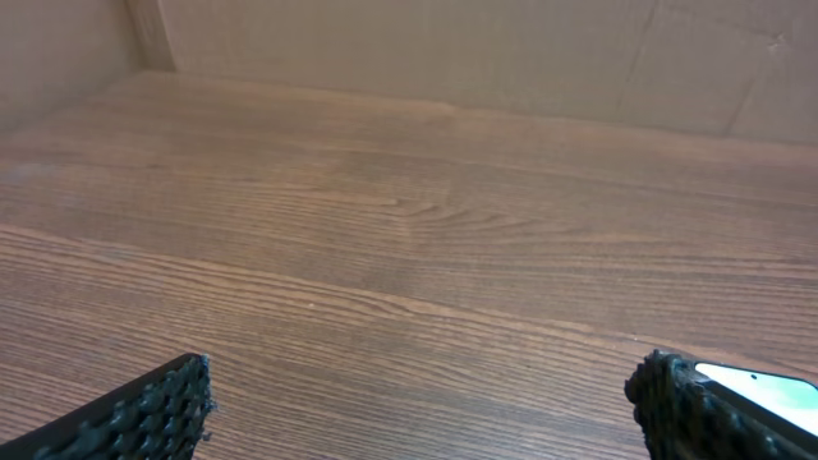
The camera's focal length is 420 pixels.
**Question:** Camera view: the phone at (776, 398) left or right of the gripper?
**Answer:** Right.

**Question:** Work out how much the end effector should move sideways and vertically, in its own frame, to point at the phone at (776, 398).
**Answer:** 22.3 cm right, 12.9 cm down.

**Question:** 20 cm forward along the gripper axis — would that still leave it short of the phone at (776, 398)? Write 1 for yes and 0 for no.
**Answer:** 0

